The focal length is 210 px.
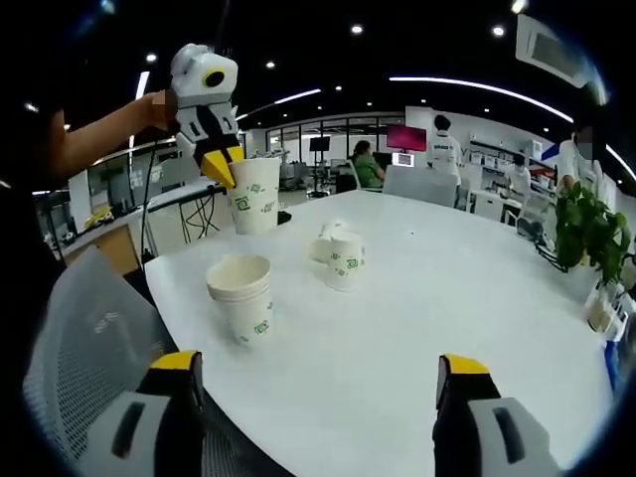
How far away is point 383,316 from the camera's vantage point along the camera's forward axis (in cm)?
28.7

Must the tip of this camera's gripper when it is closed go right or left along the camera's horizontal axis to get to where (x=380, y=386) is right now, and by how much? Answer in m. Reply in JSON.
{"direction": "right", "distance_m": 0.054}

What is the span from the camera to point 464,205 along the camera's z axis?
2.049m

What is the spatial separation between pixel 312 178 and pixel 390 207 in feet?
14.036

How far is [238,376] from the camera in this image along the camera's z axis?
0.647 ft

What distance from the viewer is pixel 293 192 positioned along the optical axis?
16.063 ft

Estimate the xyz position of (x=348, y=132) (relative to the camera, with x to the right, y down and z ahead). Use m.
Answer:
(0.762, -3.186, 4.708)

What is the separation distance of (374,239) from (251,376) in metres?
0.449

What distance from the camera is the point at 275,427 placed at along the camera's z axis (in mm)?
145

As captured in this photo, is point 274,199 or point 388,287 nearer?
point 274,199

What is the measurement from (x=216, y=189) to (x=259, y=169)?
0.456 m

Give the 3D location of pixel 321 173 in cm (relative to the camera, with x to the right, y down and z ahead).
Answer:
(6.5, -196.9, 473.2)

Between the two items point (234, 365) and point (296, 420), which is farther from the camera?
point (234, 365)

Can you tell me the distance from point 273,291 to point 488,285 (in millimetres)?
434

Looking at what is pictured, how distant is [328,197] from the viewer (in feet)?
3.482

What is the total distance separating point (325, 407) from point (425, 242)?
1.650 ft

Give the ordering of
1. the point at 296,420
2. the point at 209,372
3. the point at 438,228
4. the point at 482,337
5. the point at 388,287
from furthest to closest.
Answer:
the point at 438,228
the point at 388,287
the point at 482,337
the point at 209,372
the point at 296,420

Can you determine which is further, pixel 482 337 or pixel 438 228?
pixel 438 228

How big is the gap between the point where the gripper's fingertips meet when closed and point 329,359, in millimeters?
117

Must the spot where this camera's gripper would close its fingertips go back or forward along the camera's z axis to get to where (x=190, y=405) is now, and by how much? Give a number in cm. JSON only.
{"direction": "back", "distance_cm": 7.5}

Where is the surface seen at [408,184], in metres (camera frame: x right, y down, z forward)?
(0.526, -0.419, 1.095)

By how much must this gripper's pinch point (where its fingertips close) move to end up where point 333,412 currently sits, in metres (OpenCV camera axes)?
(0.003, 0.097, 0.034)

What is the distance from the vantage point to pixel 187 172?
13.898 ft

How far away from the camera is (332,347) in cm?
24.2

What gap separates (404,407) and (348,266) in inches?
8.81

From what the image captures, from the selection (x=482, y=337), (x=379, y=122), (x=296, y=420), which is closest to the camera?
(x=296, y=420)

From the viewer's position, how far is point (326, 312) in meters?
0.301
